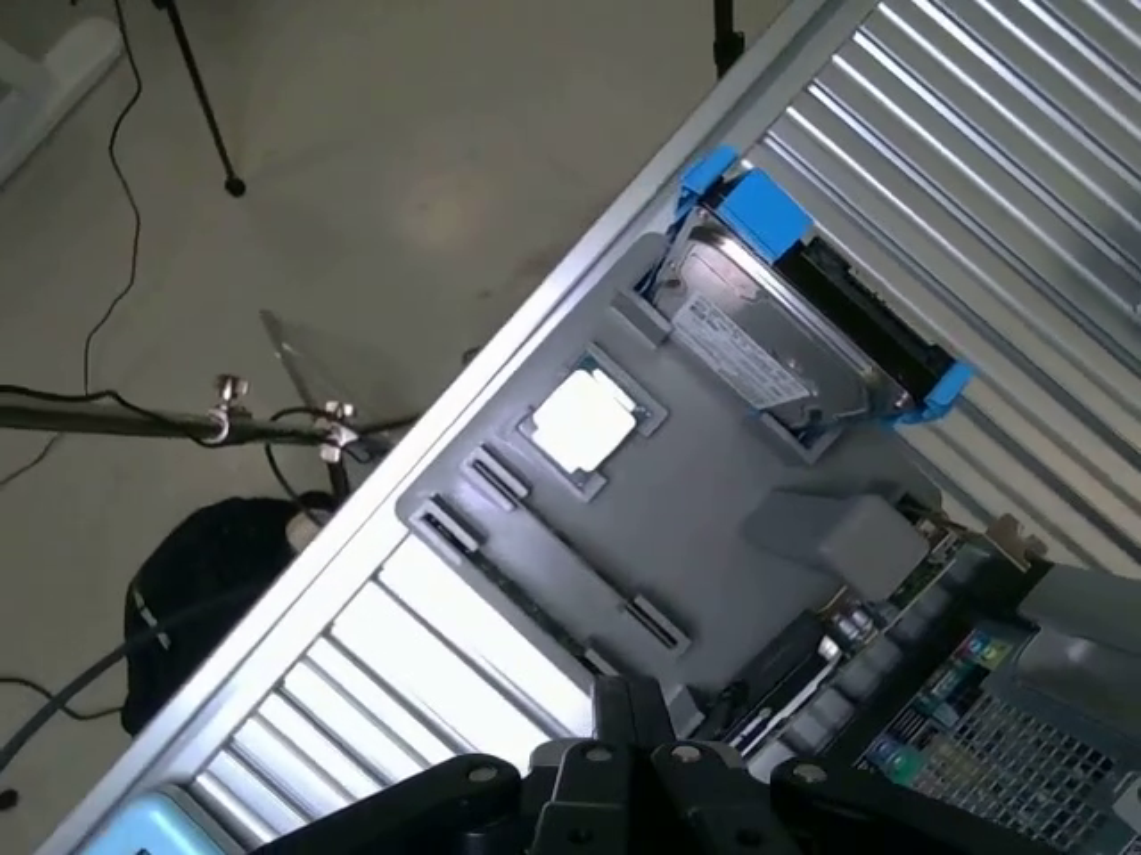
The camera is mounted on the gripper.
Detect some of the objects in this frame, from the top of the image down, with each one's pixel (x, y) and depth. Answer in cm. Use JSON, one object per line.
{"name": "black tripod", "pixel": [728, 41], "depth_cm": 79.3}
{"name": "black tripod", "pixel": [234, 186], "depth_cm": 123.8}
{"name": "silver hard drive", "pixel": [737, 314], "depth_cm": 26.8}
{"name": "black bag", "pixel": [239, 547], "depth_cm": 108.5}

